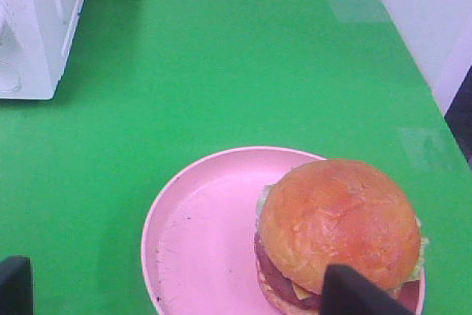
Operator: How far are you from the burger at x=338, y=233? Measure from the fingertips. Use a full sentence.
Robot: From the fingertips, the distance to the burger at x=338, y=233 comes to 21.8 centimeters.
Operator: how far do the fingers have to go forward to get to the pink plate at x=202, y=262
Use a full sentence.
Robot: In the gripper's forward direction, the gap from the tips to the pink plate at x=202, y=262 measures 25.0 centimeters.
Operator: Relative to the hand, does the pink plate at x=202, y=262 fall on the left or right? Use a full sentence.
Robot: To bring the tool in line with the pink plate at x=202, y=262, nudge it right.
